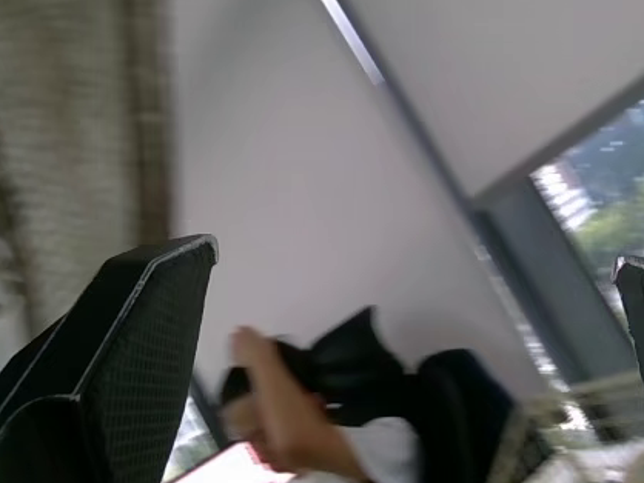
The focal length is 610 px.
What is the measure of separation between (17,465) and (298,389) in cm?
91.9

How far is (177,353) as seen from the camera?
89 millimetres

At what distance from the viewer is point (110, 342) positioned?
69 mm

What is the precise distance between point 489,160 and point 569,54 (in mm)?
222

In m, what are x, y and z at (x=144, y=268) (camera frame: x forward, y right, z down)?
(0.082, -0.023, 0.004)

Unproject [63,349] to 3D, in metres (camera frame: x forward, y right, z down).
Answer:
(0.069, -0.028, 0.012)

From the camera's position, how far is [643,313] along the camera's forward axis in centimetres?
9.3

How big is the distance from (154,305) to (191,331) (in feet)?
0.06

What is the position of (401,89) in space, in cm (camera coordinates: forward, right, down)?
(112.6, 14.9, -28.7)

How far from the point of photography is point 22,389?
0.212 feet

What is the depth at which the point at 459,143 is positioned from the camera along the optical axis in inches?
41.77

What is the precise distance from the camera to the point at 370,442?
920 millimetres

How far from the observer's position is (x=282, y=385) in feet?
3.13

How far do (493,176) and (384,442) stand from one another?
48.2 cm

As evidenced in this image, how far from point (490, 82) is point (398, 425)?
581 millimetres

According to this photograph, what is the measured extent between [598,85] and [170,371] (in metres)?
0.92

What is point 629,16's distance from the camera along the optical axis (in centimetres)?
80.4

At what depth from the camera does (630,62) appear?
2.684ft
